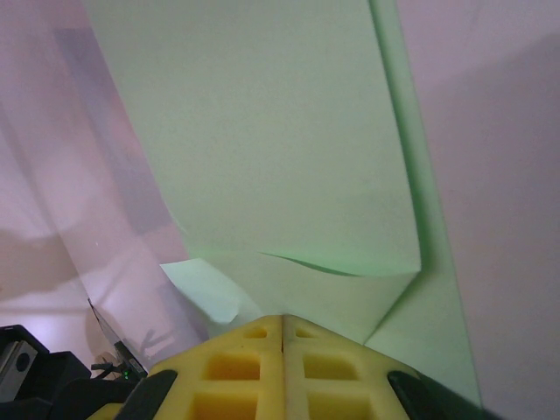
camera-to-point (475,185) distance (centimeters): 4.3
point (51,284) camera range (centimeters): 63.0
farther item, point (188,275) vs point (31,178): point (31,178)
true distance point (195,142) to point (360,224) (centimeters): 5.3
d_depth(point (195,142), point (444,215)) (centimeters): 4.5
point (360,224) z-depth (centimeters): 6.0
straight-line distance point (51,284) to point (188,275) (centimeters): 64.8
